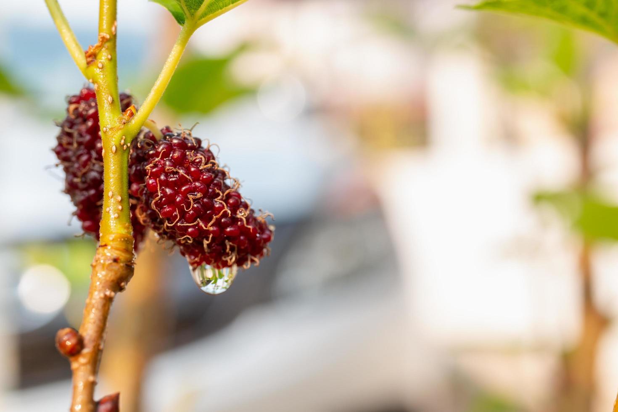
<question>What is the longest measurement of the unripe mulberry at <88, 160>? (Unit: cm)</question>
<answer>2.2 cm.</answer>
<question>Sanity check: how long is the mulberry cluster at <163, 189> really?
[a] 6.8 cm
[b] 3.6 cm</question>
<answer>b</answer>
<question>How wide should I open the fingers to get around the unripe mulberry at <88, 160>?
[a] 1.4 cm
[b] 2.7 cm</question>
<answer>a</answer>
